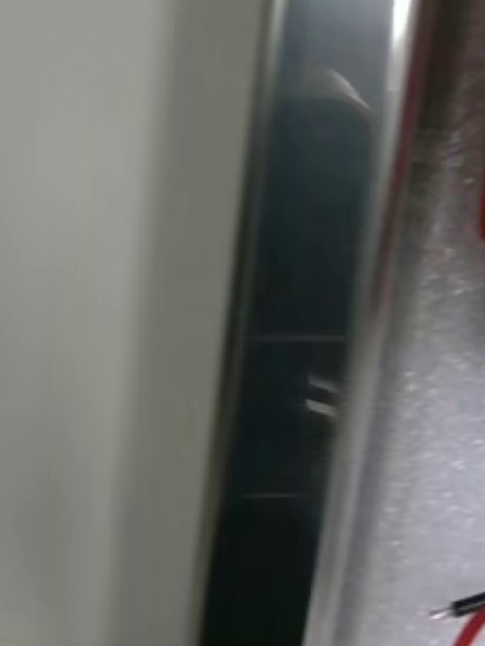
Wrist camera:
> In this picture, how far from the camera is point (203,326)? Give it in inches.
I'd estimate 3.9 inches.
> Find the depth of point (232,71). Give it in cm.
It's roughly 9.4 centimetres from the lens.
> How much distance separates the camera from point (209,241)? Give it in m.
Close to 0.097 metres.
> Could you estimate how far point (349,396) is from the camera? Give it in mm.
79 millimetres, roughly.
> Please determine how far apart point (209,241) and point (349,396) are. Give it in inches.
My estimate is 1.1 inches.
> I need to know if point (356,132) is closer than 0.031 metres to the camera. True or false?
false
